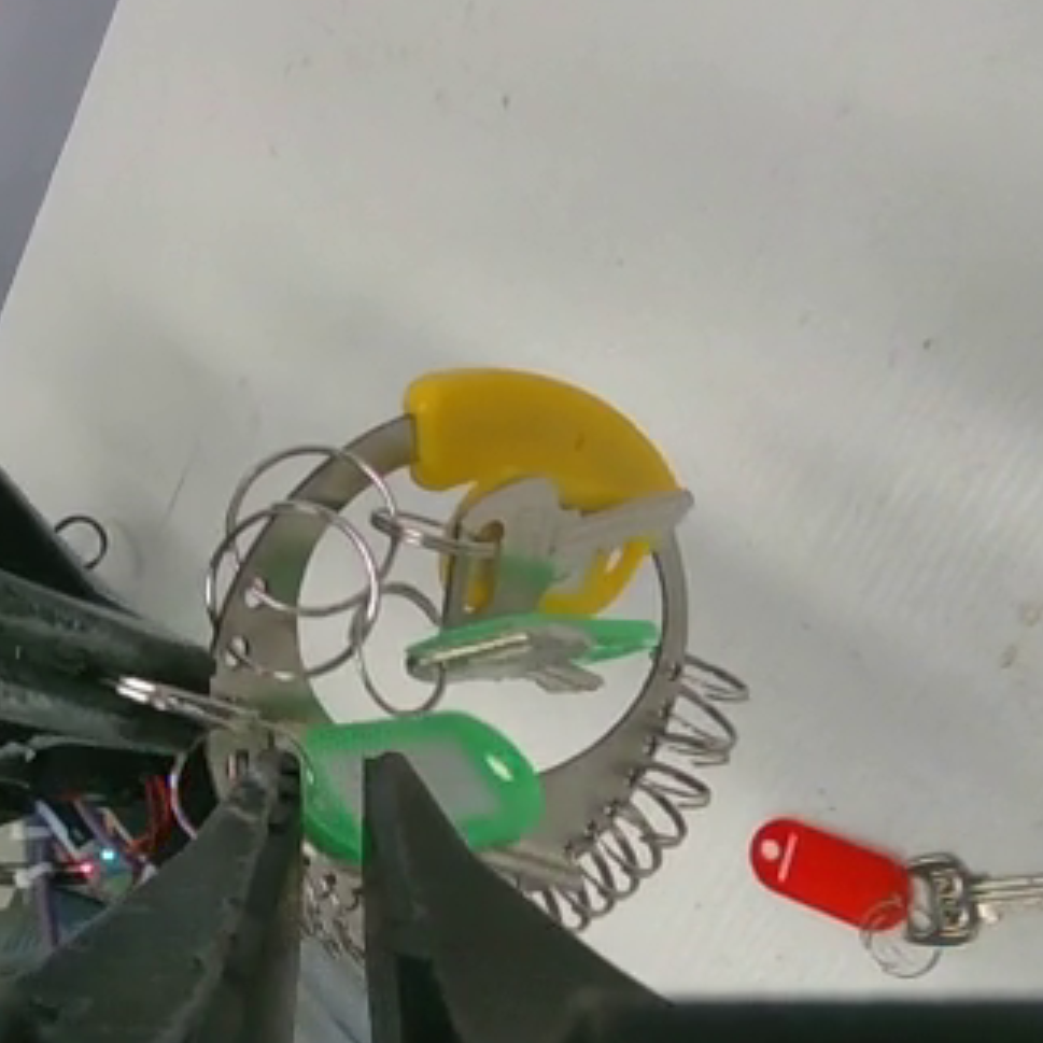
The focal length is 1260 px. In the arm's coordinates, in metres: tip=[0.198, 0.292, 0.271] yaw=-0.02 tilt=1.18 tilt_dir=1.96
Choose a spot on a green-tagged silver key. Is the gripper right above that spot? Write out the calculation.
Green-tagged silver key: at (550, 650)
Spot straight below the gripper: (1008, 784)
Gap right in the picture ≈ -0.001 m
Gap up in the picture ≈ 0.019 m
Picture right, in the arm's axes = (cos(yaw), sin(yaw)) = (cos(-0.02), sin(-0.02)) = (1.000, -0.020)
Picture up, in the arm's axes = (-sin(yaw), cos(yaw)) = (0.020, 1.000)
Move = gap right × picture right + gap up × picture up = -0.001 × (1.000, -0.020) + 0.019 × (0.020, 1.000) = (-0.001, 0.019) m
Goal = tip + move = (0.198, 0.292) + (-0.001, 0.019) = (0.197, 0.311) m
Distance to move = √((-0.001)² + 0.019²) = 0.019 m
Lined up (within 0.02 m)? 0.019 < 0.02, so yes
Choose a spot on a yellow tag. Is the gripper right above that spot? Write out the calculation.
Yellow tag: at (492, 424)
Spot straight below the gripper: (1008, 784)
Gap right in the picture ≈ -0.002 m
Gap up in the picture ≈ 0.051 m
Picture right, in the arm's axes = (cos(yaw), sin(yaw)) = (cos(-0.02), sin(-0.02)) = (1.000, -0.020)
Picture up, in the arm's axes = (-sin(yaw), cos(yaw)) = (0.020, 1.000)
Move = gap right × picture right + gap up × picture up = -0.002 × (1.000, -0.020) + 0.051 × (0.020, 1.000) = (-0.001, 0.051) m
Goal = tip + move = (0.198, 0.292) + (-0.001, 0.051) = (0.197, 0.343) m
Distance to move = √((-0.001)² + 0.051²) = 0.051 m
Lined up (within 0.02 m)? 0.051 ≥ 0.02, so no
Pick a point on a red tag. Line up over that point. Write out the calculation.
Red tag: at (850, 879)
Spot straight below the gripper: (1008, 784)
Gap right in the picture ≈ -0.041 m
Gap up in the picture ≈ -0.027 m
Picture right, in the arm's axes = (cos(yaw), sin(yaw)) = (cos(-0.02), sin(-0.02)) = (1.000, -0.020)
Picture up, in the arm's axes = (-sin(yaw), cos(yaw)) = (0.020, 1.000)
Move = gap right × picture right + gap up × picture up = -0.041 × (1.000, -0.020) + (-0.027) × (0.020, 1.000) = (-0.042, -0.026) m
Goal = tip + move = (0.198, 0.292) + (-0.042, -0.026) = (0.156, 0.266) m
Distance to move = √((-0.042)² + (-0.026)²) = 0.049 m
Lined up to begin with (within 0.02 m)? 0.049 ≥ 0.02, so no
